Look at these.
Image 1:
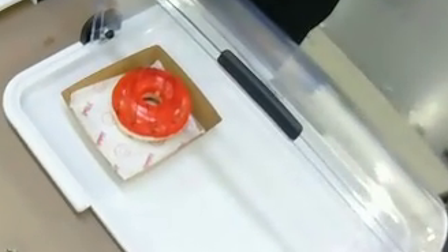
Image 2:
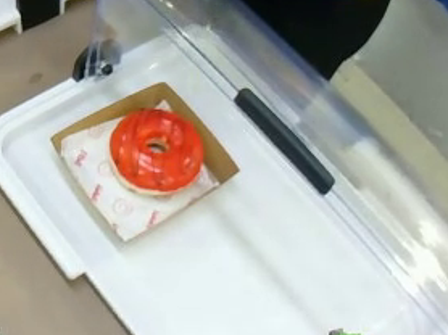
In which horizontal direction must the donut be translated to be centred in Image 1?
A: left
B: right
B
